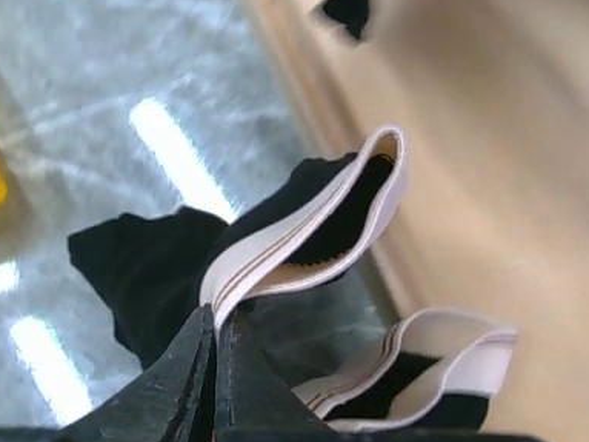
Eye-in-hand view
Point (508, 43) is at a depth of 43 cm.
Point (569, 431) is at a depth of 36 cm.
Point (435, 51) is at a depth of 42 cm.
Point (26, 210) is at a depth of 39 cm.
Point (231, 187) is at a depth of 40 cm.
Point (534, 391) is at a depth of 37 cm.
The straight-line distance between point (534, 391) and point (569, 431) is 3 cm.
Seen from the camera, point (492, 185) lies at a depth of 40 cm.
